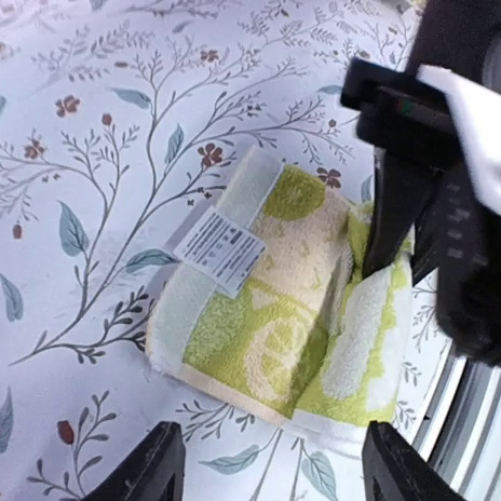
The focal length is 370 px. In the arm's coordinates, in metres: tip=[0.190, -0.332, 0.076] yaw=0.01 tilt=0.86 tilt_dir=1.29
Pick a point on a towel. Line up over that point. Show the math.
Towel: pixel (301, 351)
Going straight down, the gripper lands at: (224, 419)
Error right in the picture ≈ 0.031 m
Error up in the picture ≈ 0.032 m
Picture right, in the arm's axes = (cos(yaw), sin(yaw)) = (cos(0.01), sin(0.01)) = (1.000, 0.010)
Picture up, in the arm's axes = (-sin(yaw), cos(yaw)) = (-0.010, 1.000)
Move = error right × picture right + error up × picture up = 0.031 × (1.000, 0.010) + 0.032 × (-0.010, 1.000) = (0.031, 0.032) m
Goal = tip + move = (0.190, -0.332) + (0.031, 0.032) = (0.221, -0.300) m
Distance to move = √(0.031² + 0.032²) = 0.045 m
Lined up before the move (within 0.02 m)? 0.045 ≥ 0.02, so no
